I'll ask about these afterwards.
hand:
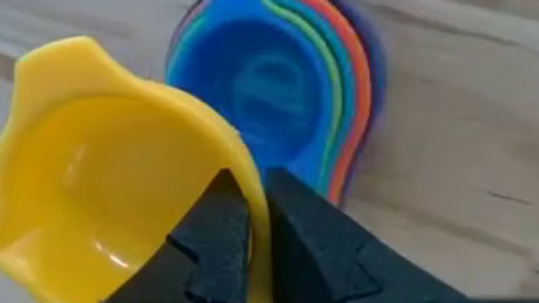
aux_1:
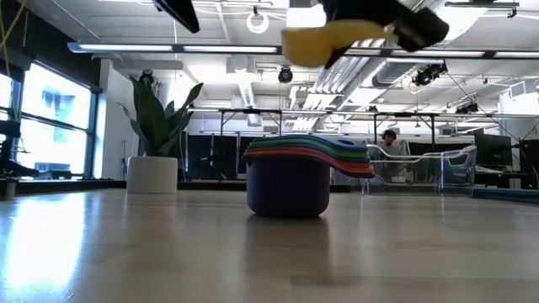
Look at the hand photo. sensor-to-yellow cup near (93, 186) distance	4.4 inches
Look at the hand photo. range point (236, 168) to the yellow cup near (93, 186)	1.3 inches
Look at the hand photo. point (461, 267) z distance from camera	10.1 inches
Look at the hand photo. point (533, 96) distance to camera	9.1 inches
